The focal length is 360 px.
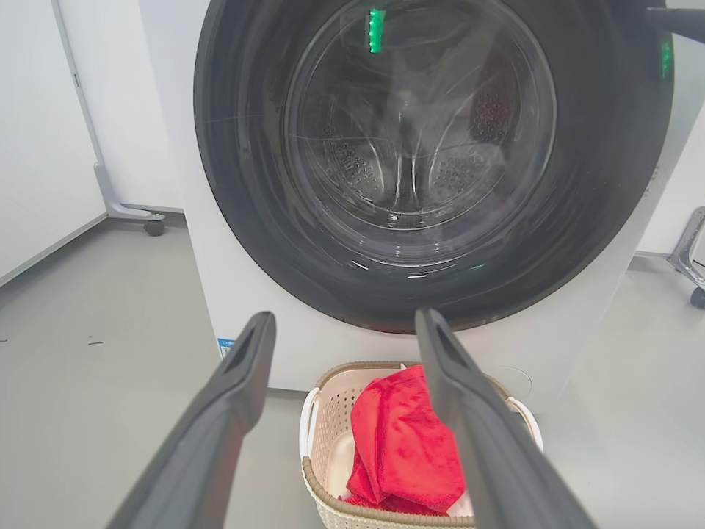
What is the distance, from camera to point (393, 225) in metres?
0.49

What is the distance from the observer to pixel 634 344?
0.96 metres

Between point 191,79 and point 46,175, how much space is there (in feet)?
2.47

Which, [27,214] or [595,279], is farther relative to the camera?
[27,214]

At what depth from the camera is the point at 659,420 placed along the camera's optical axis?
2.451 ft

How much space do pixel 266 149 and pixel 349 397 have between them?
37.1cm

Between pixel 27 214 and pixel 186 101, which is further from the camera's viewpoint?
pixel 27 214

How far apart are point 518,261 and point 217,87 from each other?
1.319 feet

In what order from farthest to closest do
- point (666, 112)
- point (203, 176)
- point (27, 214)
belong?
point (27, 214) → point (203, 176) → point (666, 112)

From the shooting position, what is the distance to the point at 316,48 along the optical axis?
1.315 feet

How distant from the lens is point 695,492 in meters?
0.62

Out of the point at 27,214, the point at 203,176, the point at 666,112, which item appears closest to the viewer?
the point at 666,112

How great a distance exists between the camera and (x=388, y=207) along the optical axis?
0.50 metres

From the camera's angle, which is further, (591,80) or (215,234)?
(215,234)

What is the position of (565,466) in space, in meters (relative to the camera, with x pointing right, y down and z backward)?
(0.377, 0.357, -0.614)

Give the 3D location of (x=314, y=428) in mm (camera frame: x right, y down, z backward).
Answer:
(-49, 213, -453)

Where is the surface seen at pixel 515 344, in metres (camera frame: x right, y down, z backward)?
(0.255, 0.125, -0.559)

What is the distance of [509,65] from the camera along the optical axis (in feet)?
1.28

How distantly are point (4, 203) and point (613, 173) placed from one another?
1157mm

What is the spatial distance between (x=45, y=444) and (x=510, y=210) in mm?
696

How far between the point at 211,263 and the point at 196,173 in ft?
0.46

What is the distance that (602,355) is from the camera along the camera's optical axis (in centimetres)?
89.1

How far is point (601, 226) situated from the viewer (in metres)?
0.40
